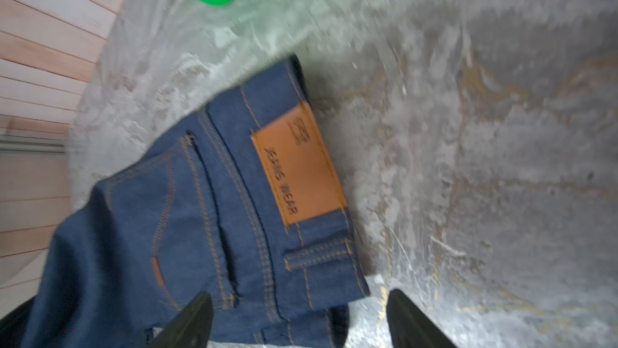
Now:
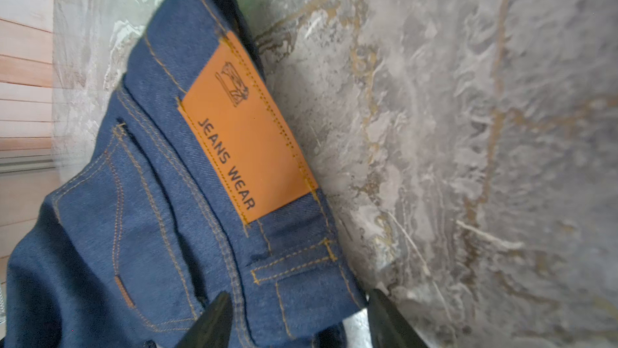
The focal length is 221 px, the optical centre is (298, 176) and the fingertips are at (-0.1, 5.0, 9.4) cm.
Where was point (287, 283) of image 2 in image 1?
[313, 269]
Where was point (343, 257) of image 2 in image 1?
[356, 254]
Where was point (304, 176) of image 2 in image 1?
[337, 197]
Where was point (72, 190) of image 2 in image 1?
[127, 180]
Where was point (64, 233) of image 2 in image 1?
[109, 214]
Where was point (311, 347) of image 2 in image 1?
[325, 318]
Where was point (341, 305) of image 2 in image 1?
[350, 287]
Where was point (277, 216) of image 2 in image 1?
[312, 222]
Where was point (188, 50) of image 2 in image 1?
[272, 105]
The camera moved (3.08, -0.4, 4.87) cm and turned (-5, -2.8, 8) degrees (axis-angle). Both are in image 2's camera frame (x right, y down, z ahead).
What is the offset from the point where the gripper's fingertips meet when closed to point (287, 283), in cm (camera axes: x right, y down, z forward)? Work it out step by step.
Match in image 1: (313, 269)
Lens distortion: small
Corrected for the turn = (313, 269) rotated by (5, 2.8, -8) degrees = (334, 244)
Shift in x = 334 − 287 = 47 px
Pixels from centre = 334 − 298 = 36 px
Depth = (focal length × move right − pixels from centre × move ahead) / shift = (221 × 3.08 − 36 × 4.87) / 47 = (680.68 − 175.32) / 47 = 505.36 / 47 = 10.8 cm
Right of the camera ≈ -0.5 cm
Down from the camera ≈ 4.9 cm
Offset = (right, down, depth) − fingertips = (-0.5, 4.9, 10.8) − (-0.1, 5.0, 9.4) = (-0.4, -0.1, 1.4) cm
Between the fingers? maybe
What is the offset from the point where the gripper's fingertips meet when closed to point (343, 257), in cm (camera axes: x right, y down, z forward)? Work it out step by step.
Match in image 1: (356, 254)
Lens distortion: small
Corrected for the turn = (356, 254) rotated by (5, 2.8, -8) degrees = (375, 225)
Shift in x = 375 − 343 = 32 px
Pixels from centre = 375 − 298 = 77 px
Depth = (focal length × move right − pixels from centre × move ahead) / shift = (221 × 3.08 − 77 × 4.87) / 32 = (680.68 − 374.99) / 32 = 305.69 / 32 = 9.6 cm
Right of the camera ≈ 2.0 cm
Down from the camera ≈ 3.3 cm
Offset = (right, down, depth) − fingertips = (2.0, 3.3, 9.6) − (-0.1, 5.0, 9.4) = (2.1, -1.7, 0.2) cm
Between the fingers? maybe
